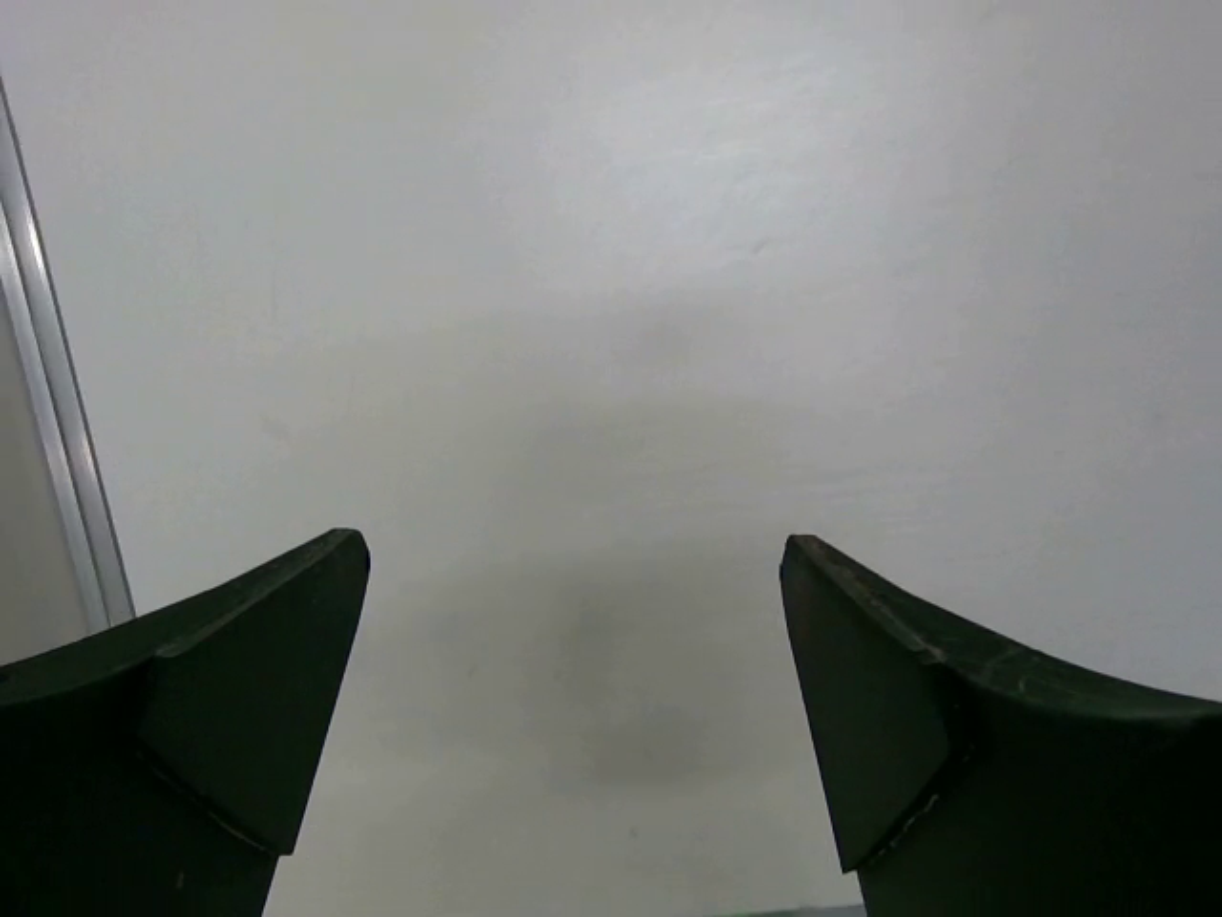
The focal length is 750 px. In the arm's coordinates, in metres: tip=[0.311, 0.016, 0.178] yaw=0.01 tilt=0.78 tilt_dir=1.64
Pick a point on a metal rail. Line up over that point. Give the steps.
Metal rail: pixel (58, 459)
Where the gripper would land: (611, 460)
Error right in the image ~ -0.257 m
Error up in the image ~ -0.002 m
Image right, in the arm's axes = (cos(yaw), sin(yaw)) = (cos(0.01), sin(0.01)) = (1.000, 0.010)
Image up, in the arm's axes = (-sin(yaw), cos(yaw)) = (-0.010, 1.000)
Move = error right * image right + error up * image up = -0.257 * (1.000, 0.010) + (-0.002) * (-0.010, 1.000) = (-0.257, -0.005) m
Goal = tip + move = (0.311, 0.016) + (-0.257, -0.005) = (0.054, 0.011) m
Distance to move = sqrt((-0.257)**2 + (-0.005)**2) = 0.257 m
Lined up before the move (within 0.02 m)? 0.257 >= 0.02, so no
